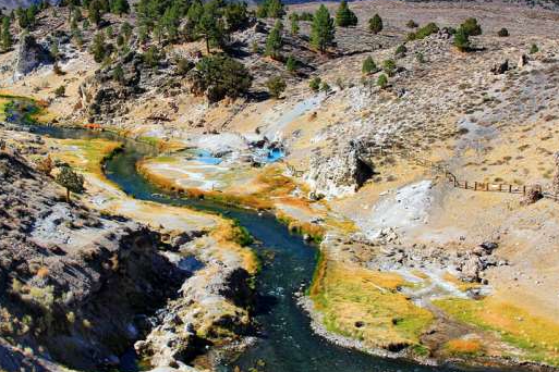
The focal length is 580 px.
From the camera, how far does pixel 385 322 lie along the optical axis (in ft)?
124

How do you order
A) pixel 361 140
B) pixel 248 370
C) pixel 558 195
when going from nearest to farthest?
pixel 248 370 → pixel 558 195 → pixel 361 140

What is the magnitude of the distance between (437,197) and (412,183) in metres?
4.45

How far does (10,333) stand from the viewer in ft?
90.0

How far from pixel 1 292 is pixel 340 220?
116ft

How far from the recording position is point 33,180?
164ft

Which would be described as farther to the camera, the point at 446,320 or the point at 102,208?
the point at 102,208

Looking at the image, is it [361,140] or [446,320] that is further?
[361,140]

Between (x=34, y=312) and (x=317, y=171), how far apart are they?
4327 cm

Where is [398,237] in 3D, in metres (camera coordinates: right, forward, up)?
(10.36, 53.21, -4.51)

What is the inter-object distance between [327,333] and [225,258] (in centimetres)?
1255

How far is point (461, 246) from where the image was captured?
164 feet

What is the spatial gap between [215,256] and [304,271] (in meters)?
7.24

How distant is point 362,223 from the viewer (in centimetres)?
5772

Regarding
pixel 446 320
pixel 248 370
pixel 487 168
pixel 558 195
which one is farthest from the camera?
pixel 487 168

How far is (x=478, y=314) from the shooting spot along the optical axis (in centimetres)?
3918

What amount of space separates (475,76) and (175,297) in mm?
57444

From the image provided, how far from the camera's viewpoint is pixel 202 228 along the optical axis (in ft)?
175

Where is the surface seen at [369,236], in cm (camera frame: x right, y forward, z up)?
(811, 5453, -455)

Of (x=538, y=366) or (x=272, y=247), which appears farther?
(x=272, y=247)

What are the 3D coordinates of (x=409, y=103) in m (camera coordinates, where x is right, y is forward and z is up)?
(17.32, 80.19, 11.14)

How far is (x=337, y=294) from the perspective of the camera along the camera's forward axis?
138 ft

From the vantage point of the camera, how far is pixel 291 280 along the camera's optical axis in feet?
150
